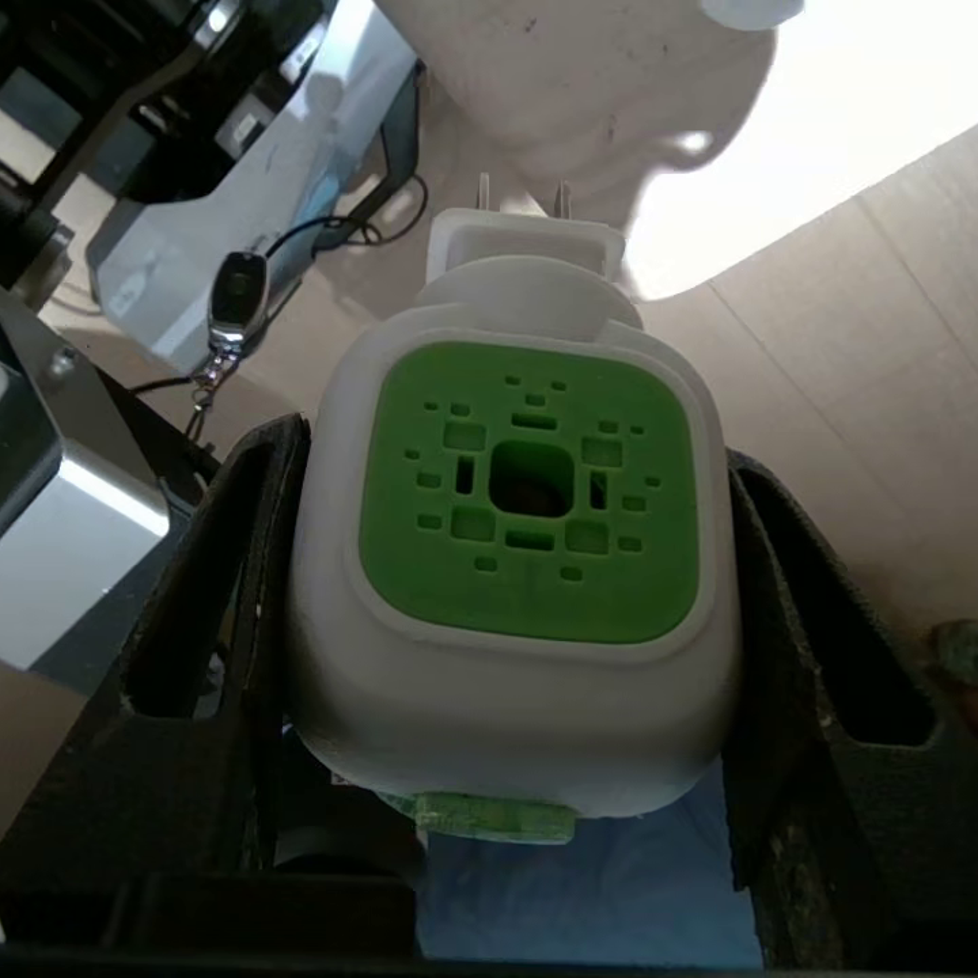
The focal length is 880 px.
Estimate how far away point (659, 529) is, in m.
0.100
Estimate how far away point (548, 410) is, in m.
0.106
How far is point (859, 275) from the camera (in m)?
1.122
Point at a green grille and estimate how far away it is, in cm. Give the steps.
Position in the image: (530, 484)
Endpoints: (367, 474), (695, 512)
Size in pixels = sqrt((695 - 367)^2 + (512 - 474)^2) = 330 px
Physical size: about 3.8 cm
Depth = focal length * physical size / size in pixels = 880 * 3.8 / 330 = 10.1 cm
